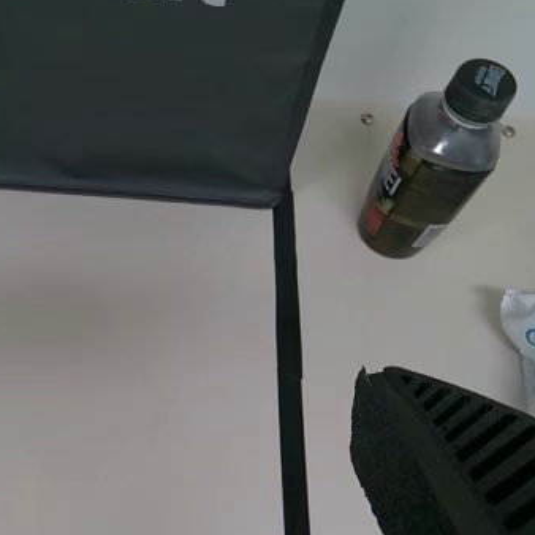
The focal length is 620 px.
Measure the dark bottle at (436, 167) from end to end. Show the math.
Real size ≈ 16.5 cm
Edges: (392, 257), (490, 60)
Size in the image = √((490 − 392)² + (257 − 60)²) = 220 px
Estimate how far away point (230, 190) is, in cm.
52.7
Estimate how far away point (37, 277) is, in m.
0.494
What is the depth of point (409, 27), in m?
0.532
